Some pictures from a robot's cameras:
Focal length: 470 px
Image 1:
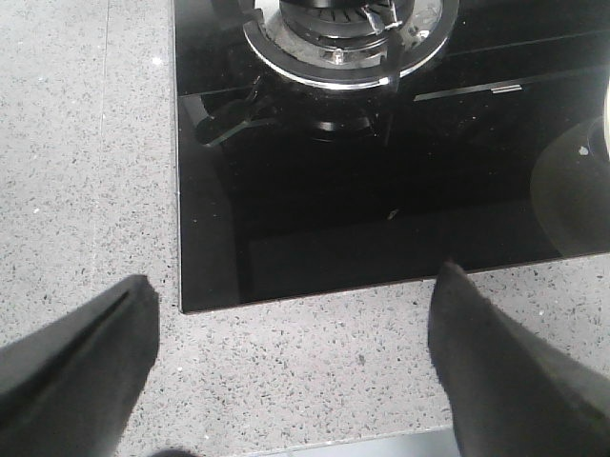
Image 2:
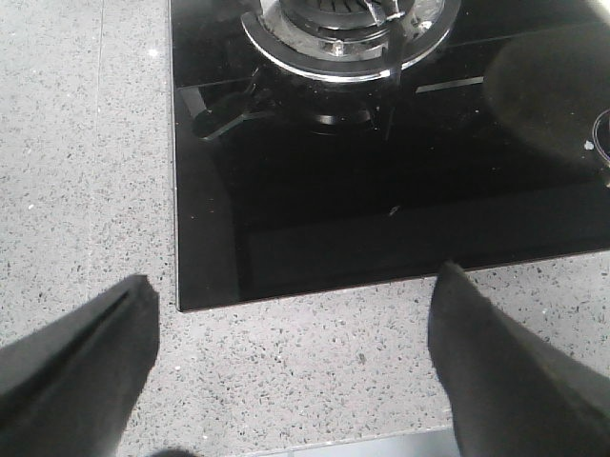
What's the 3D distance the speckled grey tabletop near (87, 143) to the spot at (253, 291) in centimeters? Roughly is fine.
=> 18 cm
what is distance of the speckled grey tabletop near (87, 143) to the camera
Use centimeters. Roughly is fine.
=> 36 cm
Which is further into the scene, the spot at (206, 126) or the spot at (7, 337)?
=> the spot at (206, 126)
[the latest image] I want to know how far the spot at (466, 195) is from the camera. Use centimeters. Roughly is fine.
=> 32 cm
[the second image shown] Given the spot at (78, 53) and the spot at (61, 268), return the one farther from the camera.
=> the spot at (78, 53)
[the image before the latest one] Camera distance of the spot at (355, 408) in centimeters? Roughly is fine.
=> 27 cm
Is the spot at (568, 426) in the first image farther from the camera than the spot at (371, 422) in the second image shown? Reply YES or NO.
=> NO
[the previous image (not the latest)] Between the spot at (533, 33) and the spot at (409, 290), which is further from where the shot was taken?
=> the spot at (533, 33)
